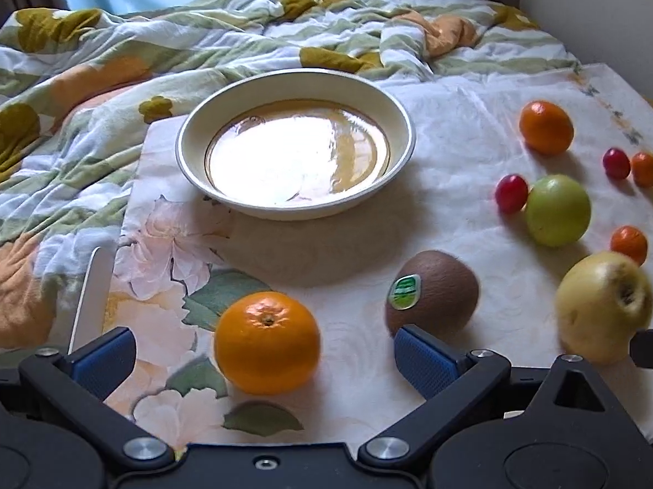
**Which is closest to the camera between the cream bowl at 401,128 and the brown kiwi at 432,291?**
the brown kiwi

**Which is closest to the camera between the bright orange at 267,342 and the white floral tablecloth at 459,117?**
the bright orange

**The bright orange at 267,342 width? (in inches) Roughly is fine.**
about 2 inches

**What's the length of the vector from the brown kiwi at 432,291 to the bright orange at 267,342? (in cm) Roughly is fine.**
about 9 centimetres

